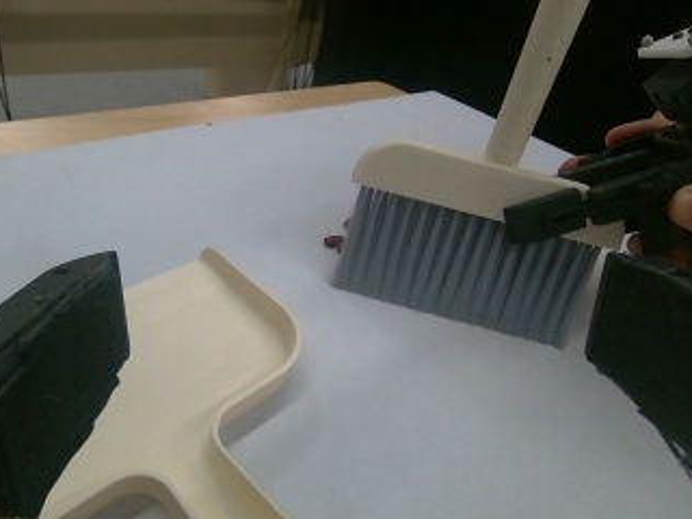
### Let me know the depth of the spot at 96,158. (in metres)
0.355 metres

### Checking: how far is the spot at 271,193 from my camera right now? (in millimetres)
373 millimetres

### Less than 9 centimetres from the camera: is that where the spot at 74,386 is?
yes

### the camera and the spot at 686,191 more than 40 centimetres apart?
no

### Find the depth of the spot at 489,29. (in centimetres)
110.1 centimetres

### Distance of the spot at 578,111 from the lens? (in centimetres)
98.2 centimetres

